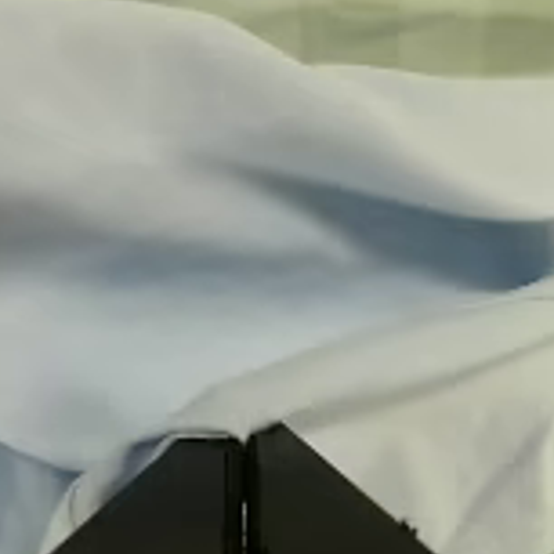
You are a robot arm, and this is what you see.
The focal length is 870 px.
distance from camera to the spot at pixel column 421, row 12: 27.3 centimetres
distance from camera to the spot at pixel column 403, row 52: 27.1 centimetres
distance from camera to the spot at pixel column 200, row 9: 22.4 centimetres
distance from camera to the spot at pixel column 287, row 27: 24.2 centimetres
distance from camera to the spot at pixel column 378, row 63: 26.5 centimetres
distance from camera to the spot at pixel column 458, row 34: 28.5 centimetres
